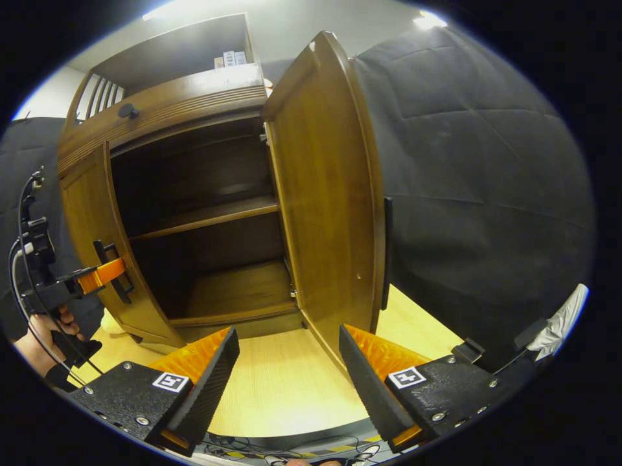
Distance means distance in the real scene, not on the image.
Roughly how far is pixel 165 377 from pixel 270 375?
16.32 inches

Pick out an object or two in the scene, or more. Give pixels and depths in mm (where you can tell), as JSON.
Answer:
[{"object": "wooden floor", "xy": [285, 382], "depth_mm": 334}, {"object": "round knob", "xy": [128, 111]}, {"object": "shelf", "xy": [207, 217]}, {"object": "cabinet", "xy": [162, 110], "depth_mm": 257}, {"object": "bottom board", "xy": [233, 291]}]

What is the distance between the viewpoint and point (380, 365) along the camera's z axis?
0.086 metres

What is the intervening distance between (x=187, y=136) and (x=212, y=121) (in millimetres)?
93

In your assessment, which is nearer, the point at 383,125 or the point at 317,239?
the point at 317,239

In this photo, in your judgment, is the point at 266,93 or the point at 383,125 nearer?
the point at 266,93

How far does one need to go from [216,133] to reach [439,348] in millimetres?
800

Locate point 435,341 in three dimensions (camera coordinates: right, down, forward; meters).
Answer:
(0.325, 0.301, 0.385)

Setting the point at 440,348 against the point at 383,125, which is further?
the point at 383,125

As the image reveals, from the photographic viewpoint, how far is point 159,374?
5.4 centimetres

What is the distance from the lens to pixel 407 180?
78.1 centimetres

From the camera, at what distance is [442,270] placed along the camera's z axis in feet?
2.294

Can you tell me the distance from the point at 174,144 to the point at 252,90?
0.780 ft

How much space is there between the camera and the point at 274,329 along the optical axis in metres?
0.487

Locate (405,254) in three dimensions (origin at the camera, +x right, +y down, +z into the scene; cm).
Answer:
(44.4, 10.7, 89.6)

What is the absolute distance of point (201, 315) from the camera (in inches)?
16.84

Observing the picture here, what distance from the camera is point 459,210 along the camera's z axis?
22.82 inches

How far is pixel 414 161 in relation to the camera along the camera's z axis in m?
0.712
